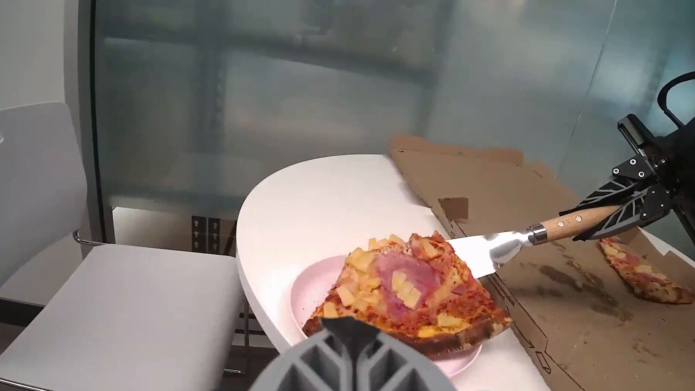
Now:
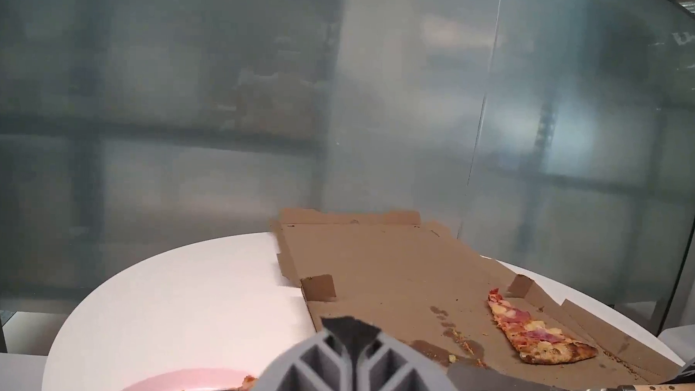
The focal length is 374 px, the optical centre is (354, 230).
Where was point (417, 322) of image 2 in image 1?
[543, 251]
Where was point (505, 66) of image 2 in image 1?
[625, 14]
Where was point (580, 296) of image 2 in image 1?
[676, 251]
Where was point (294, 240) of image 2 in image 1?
[409, 165]
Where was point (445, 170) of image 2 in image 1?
[553, 111]
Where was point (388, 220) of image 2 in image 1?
[490, 156]
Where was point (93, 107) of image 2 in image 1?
[218, 19]
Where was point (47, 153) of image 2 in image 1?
[169, 62]
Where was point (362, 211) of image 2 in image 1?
[465, 145]
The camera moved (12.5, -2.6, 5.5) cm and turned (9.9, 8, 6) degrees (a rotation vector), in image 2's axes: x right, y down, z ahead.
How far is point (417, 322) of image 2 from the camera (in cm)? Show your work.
Same point in image 1: (543, 251)
Lens distortion: small
With the camera's turn undone = (543, 251) rotated by (-9.9, -8, -6) degrees = (489, 297)
Parallax in x = 489 - 417 = 72 px
Pixels from centre = 489 - 354 = 135 px
Depth = (focal length * move right - pixels from centre * move ahead) / parallax = (374 * 12.5 - 135 * 5.5) / 72 = (4675 - 742.5) / 72 = 3932.5 / 72 = 54.6 cm
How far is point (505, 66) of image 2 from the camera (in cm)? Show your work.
Same point in image 1: (625, 14)
Lens distortion: too large to triangulate
Estimated depth ≈ 106.1 cm
